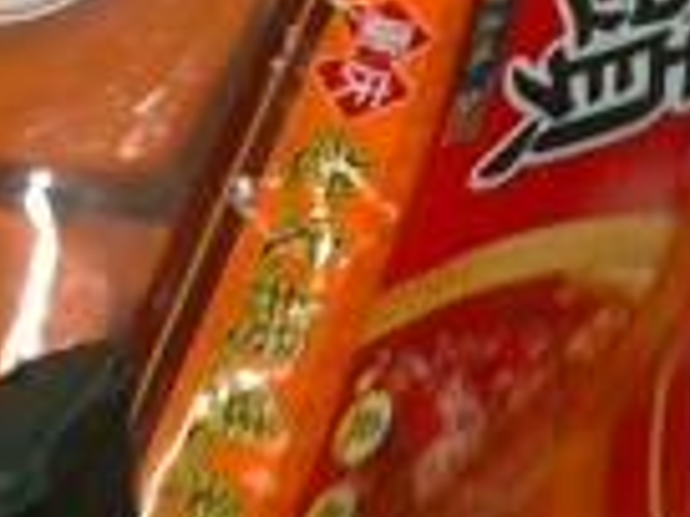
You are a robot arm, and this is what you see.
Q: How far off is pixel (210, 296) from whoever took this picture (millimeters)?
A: 137 millimetres
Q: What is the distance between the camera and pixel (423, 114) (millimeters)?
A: 146 millimetres
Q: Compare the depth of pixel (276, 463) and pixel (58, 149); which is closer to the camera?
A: Pixel (276, 463)
